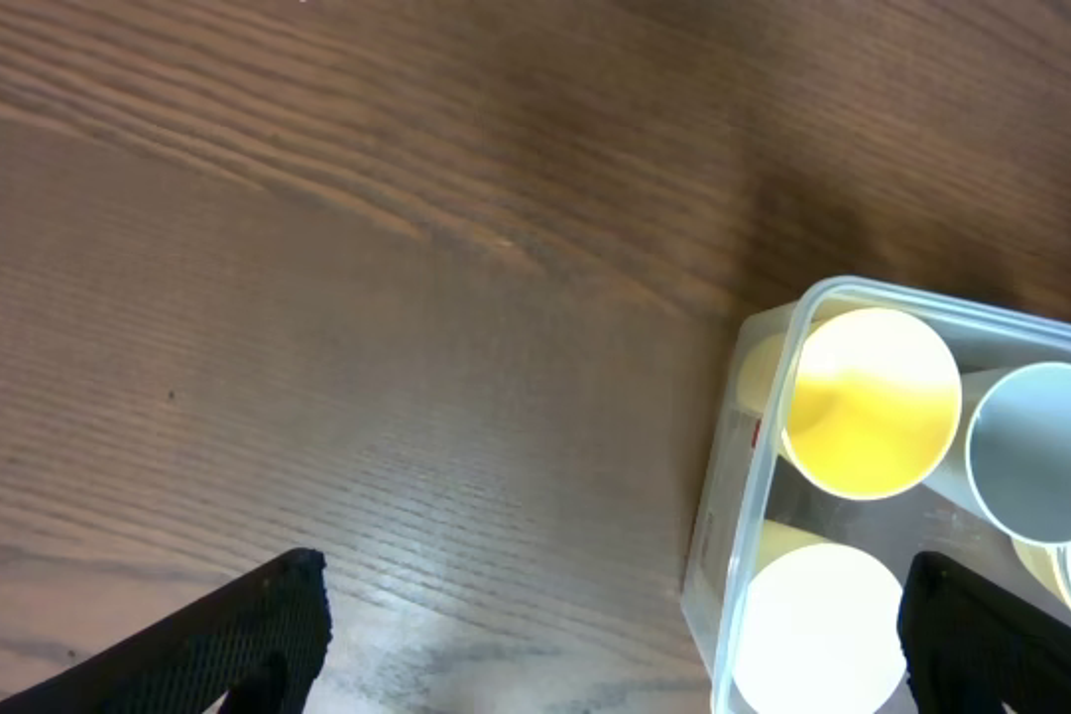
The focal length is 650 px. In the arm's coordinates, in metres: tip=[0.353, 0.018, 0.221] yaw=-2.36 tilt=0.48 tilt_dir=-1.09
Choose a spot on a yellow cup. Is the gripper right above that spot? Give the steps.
Yellow cup: at (875, 397)
Where the gripper would land: (532, 423)
Gap right in the picture ≈ 0.158 m
Gap up in the picture ≈ 0.016 m
Picture right, in the arm's axes = (cos(yaw), sin(yaw)) = (cos(-2.36), sin(-2.36)) = (-0.710, -0.704)
Picture up, in the arm's axes = (-sin(yaw), cos(yaw)) = (0.704, -0.710)
Move = gap right × picture right + gap up × picture up = 0.158 × (-0.710, -0.704) + 0.016 × (0.704, -0.710) = (-0.101, -0.123) m
Goal = tip + move = (0.353, 0.018) + (-0.101, -0.123) = (0.252, -0.105) m
Length of the move = √((-0.101)² + (-0.123)²) = 0.159 m
Lined up (within 0.02 m)? 0.159 ≥ 0.02, so no
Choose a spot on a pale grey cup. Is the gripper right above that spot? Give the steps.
Pale grey cup: at (1040, 465)
Where the gripper would land: (532, 423)
Gap right in the picture ≈ 0.231 m
Gap up in the picture ≈ -0.013 m
Picture right, in the arm's axes = (cos(yaw), sin(yaw)) = (cos(-2.36), sin(-2.36)) = (-0.710, -0.704)
Picture up, in the arm's axes = (-sin(yaw), cos(yaw)) = (0.704, -0.710)
Move = gap right × picture right + gap up × picture up = 0.231 × (-0.710, -0.704) + (-0.013) × (0.704, -0.710) = (-0.173, -0.153) m
Goal = tip + move = (0.353, 0.018) + (-0.173, -0.153) = (0.180, -0.135) m
Length of the move = √((-0.173)² + (-0.153)²) = 0.231 m
Lined up (within 0.02 m)? 0.231 ≥ 0.02, so no
